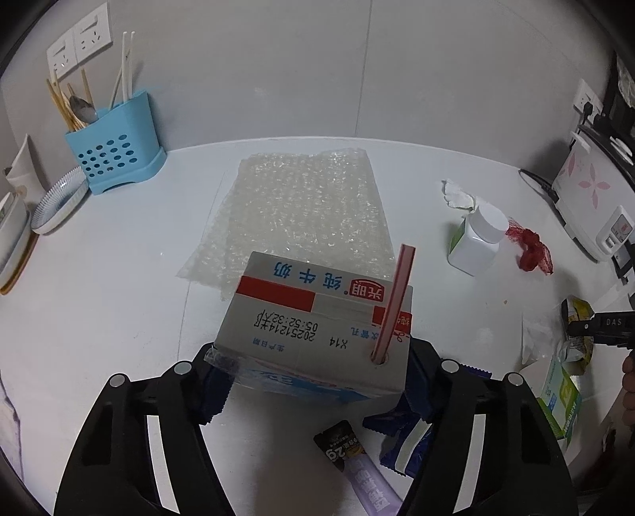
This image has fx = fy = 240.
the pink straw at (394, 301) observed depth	2.6 in
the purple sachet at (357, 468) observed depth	4.7 in
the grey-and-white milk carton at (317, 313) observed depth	3.1 in
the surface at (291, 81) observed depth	11.0 in
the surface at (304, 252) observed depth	9.0 in
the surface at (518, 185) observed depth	13.7 in
